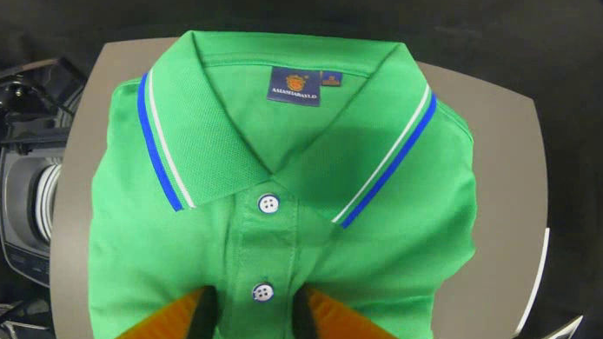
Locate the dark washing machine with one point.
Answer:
(30, 213)

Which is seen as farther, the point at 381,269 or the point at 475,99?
the point at 475,99

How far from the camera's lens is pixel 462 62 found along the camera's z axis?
2.388ft

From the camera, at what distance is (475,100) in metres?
0.18

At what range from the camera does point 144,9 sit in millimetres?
487

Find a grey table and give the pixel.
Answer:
[498, 206]

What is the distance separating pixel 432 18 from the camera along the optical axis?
0.55 metres

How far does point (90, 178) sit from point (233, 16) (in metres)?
0.61

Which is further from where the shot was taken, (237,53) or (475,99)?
(475,99)

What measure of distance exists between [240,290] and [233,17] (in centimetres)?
68.9

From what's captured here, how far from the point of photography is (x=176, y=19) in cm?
55.4

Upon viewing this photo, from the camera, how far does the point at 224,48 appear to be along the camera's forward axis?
0.15 metres

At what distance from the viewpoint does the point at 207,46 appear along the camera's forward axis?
150 millimetres

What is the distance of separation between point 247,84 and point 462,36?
0.77 m

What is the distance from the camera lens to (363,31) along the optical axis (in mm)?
644

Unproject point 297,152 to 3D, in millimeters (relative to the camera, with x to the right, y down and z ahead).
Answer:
(-2, -10, 140)

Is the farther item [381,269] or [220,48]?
[220,48]

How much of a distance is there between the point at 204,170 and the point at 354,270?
9.2 centimetres

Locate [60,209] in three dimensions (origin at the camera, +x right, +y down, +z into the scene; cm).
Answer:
(-16.0, 3.1, 13.4)

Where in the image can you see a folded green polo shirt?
(281, 206)
